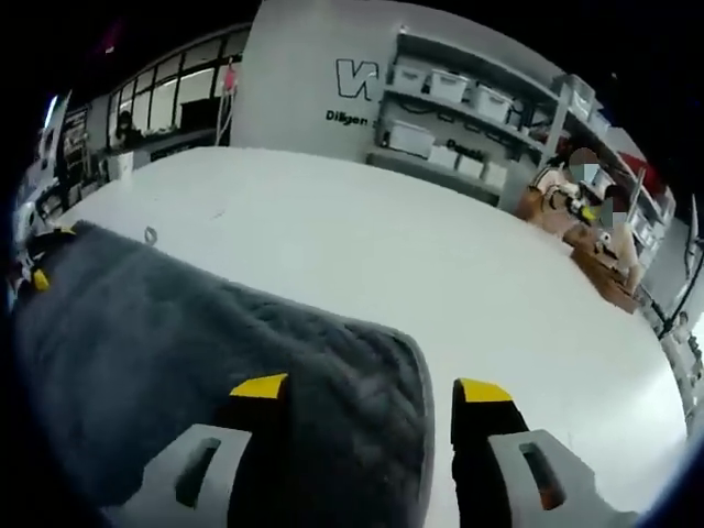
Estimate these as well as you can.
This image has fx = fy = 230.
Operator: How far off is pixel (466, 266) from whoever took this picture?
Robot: About 333mm.
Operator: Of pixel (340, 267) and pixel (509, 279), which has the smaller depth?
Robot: That's pixel (340, 267).
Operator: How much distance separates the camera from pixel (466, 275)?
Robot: Approximately 313mm.
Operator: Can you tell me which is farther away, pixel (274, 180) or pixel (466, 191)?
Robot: My answer is pixel (466, 191).
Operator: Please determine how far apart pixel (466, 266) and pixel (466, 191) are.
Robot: Roughly 2262mm in a straight line.
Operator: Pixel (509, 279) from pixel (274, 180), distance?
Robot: 513mm
